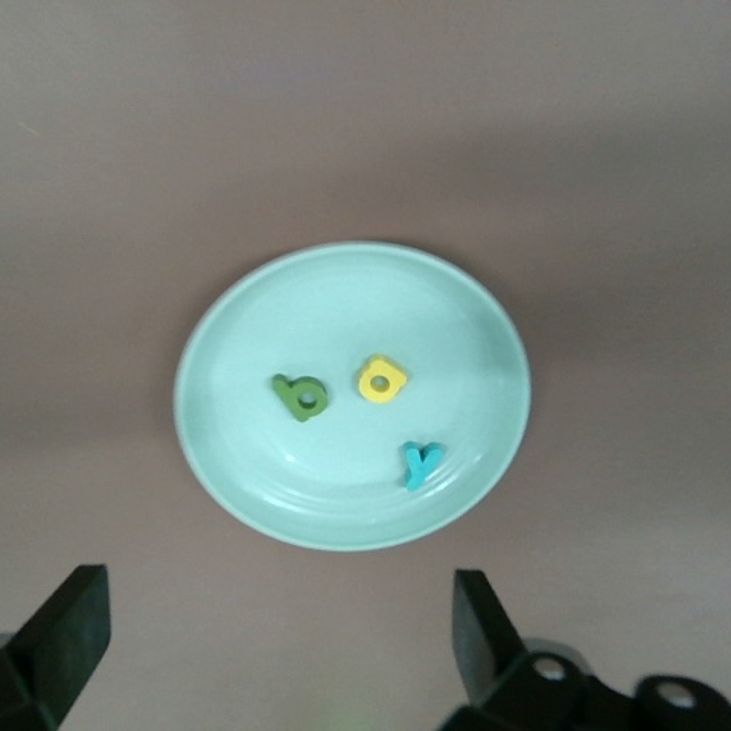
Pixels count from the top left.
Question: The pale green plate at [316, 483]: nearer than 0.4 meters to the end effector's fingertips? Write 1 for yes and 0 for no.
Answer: 1

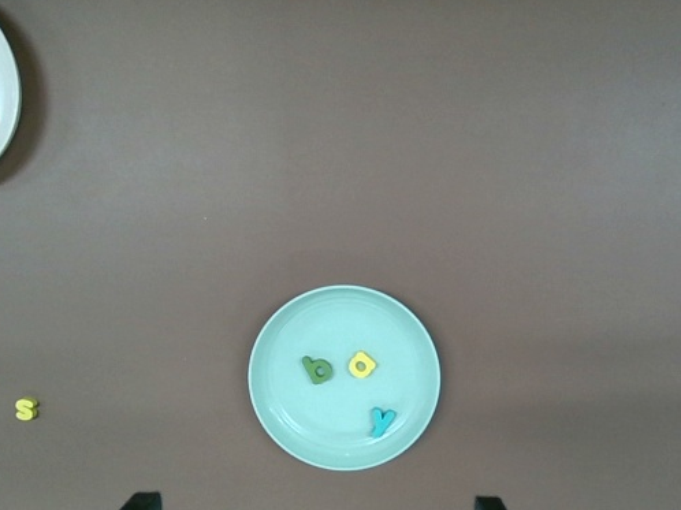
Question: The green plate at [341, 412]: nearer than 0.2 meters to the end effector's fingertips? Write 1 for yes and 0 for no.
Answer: 0

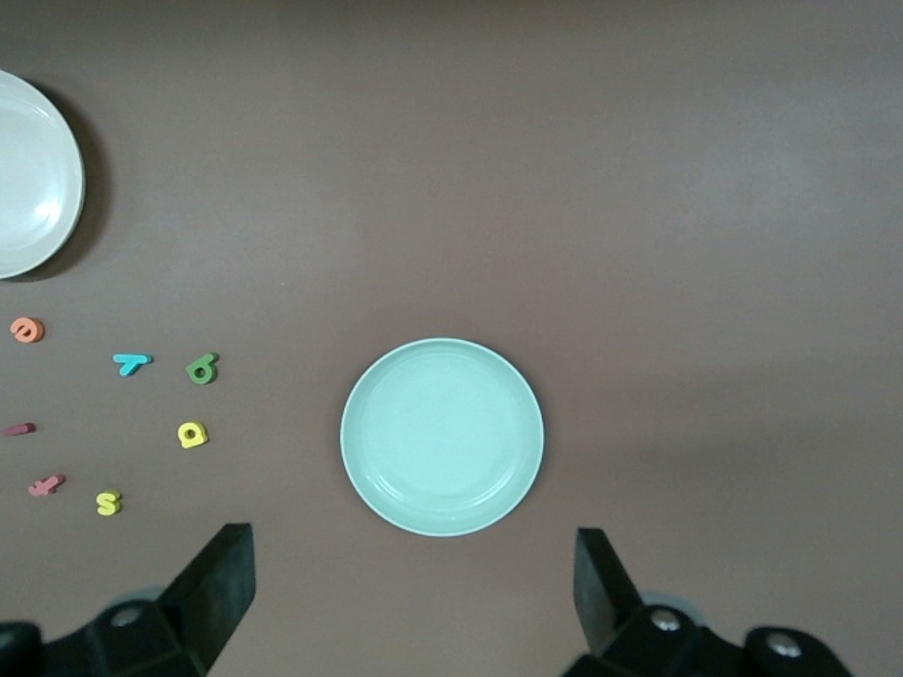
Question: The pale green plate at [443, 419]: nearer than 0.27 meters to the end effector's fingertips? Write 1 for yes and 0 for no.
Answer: 0

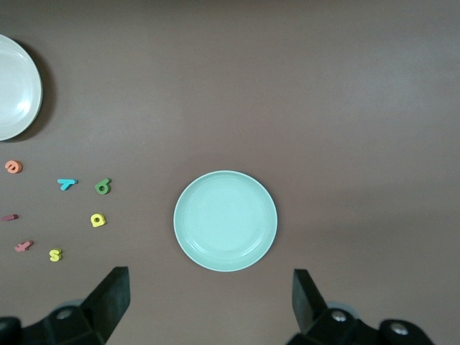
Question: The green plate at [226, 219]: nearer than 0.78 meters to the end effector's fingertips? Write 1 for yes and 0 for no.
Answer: 1

